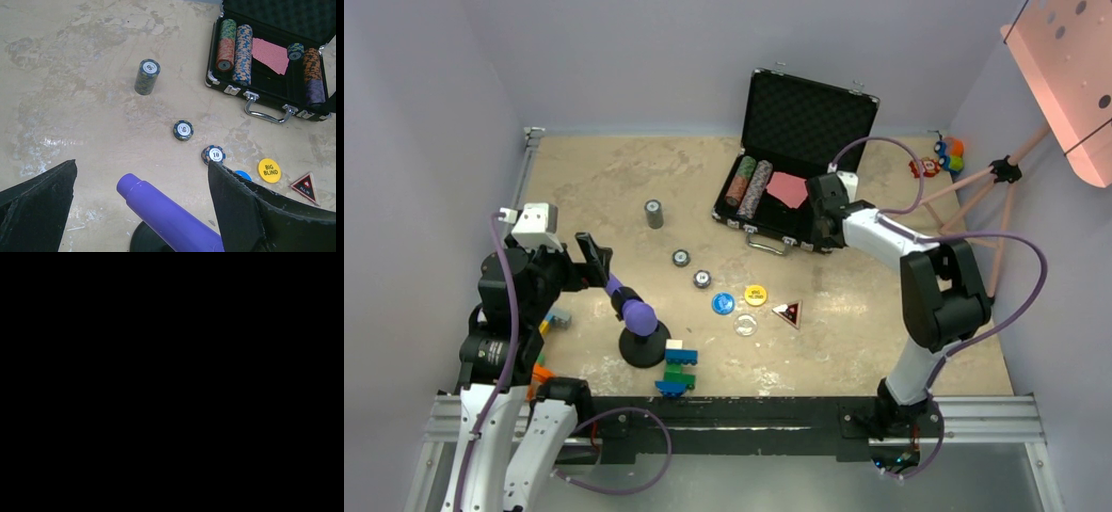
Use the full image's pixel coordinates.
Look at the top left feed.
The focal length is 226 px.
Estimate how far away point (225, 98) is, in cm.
50.9
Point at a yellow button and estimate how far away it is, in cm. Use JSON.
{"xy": [270, 170], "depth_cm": 45.4}
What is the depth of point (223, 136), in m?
0.47
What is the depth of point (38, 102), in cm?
41.5
